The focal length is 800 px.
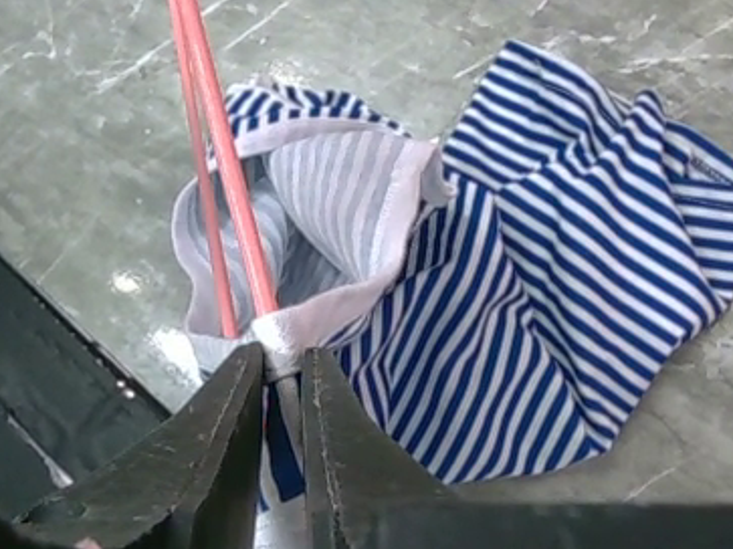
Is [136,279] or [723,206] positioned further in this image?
[136,279]

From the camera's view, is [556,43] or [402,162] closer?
[402,162]

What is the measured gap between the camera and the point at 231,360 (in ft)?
0.433

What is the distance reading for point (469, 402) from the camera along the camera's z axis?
1.319 ft

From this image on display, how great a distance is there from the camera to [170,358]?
0.453 metres

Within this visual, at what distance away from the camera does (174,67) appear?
48.6 cm

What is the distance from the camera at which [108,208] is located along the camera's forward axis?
1.568 ft

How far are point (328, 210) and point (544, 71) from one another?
0.465ft

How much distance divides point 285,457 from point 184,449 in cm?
5.0

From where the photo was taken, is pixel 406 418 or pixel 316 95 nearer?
pixel 406 418

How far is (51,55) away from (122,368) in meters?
0.215

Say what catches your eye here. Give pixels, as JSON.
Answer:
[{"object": "white strap", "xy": [336, 291]}]

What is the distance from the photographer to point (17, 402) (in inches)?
18.15

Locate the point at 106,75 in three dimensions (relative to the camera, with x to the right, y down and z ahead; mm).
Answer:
(-167, -127, 495)

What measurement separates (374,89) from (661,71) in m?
0.154

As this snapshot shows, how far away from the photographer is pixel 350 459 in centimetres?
9.1

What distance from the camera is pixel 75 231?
480mm

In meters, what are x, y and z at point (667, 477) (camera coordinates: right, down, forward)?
(0.144, 0.098, 0.393)
